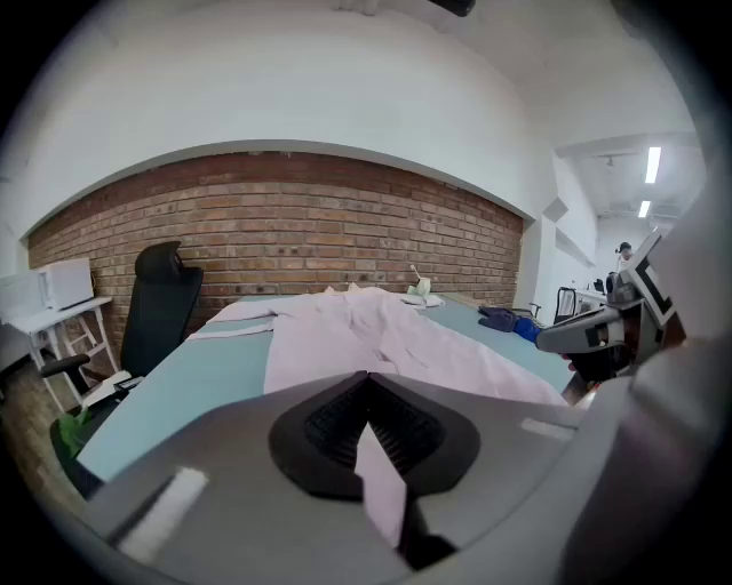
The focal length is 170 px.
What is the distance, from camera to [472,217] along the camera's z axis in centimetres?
102.5

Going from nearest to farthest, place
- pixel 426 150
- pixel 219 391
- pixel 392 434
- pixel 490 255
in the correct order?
pixel 392 434 < pixel 219 391 < pixel 426 150 < pixel 490 255

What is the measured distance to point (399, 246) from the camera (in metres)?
0.905

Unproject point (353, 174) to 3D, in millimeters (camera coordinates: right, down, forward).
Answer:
(-54, -575, 759)

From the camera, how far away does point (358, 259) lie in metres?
0.855

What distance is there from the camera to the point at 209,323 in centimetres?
40.1

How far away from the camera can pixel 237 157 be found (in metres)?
0.577

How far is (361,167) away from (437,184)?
47.1cm

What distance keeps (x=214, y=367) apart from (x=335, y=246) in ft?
2.235

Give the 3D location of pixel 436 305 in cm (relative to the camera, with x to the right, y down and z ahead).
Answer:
(31.2, 6.8, 72.2)

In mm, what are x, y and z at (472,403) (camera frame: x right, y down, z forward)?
(48, 50, 61)

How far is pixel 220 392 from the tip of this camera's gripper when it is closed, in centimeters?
26.7

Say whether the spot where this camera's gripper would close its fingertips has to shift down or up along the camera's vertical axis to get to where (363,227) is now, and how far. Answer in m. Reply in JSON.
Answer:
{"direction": "up", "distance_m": 0.364}

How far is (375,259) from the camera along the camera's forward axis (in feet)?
2.889

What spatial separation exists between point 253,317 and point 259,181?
62.4 centimetres

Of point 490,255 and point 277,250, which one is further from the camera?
point 490,255

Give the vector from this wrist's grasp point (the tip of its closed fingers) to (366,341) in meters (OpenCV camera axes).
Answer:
(-0.004, 0.060, 0.265)

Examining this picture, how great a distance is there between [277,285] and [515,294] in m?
1.954

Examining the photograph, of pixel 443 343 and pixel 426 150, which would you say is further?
pixel 426 150

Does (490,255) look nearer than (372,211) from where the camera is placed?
No

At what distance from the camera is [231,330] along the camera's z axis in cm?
38.5

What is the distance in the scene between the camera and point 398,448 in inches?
2.91

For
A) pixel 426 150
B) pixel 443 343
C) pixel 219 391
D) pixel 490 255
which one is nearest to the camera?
pixel 219 391

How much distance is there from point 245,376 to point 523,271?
6.582ft

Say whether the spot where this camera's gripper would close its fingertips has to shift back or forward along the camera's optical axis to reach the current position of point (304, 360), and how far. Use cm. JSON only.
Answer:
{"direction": "forward", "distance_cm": 18.4}

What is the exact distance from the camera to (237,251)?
67.7cm

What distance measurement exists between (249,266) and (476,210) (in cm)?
141.9
